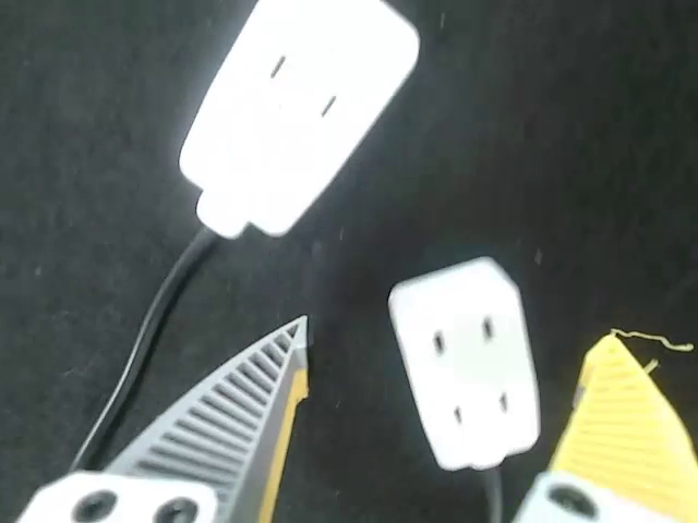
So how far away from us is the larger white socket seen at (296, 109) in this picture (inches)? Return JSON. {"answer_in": 3.9}
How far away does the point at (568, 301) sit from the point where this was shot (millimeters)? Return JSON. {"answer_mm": 136}
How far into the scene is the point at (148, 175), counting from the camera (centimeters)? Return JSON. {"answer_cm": 12.0}
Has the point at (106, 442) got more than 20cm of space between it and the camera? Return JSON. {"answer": false}
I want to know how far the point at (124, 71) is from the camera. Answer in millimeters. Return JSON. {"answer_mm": 112}
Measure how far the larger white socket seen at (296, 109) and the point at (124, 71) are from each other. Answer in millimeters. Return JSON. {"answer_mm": 44}
